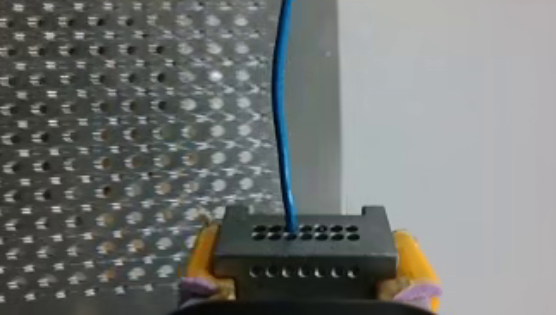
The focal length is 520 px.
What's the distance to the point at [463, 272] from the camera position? The distance between the lens and the point at [463, 272] is 0.41 m.
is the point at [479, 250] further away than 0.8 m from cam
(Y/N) N
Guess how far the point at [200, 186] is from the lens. Measured from the camera, the point at [200, 186] is 0.38 m away.
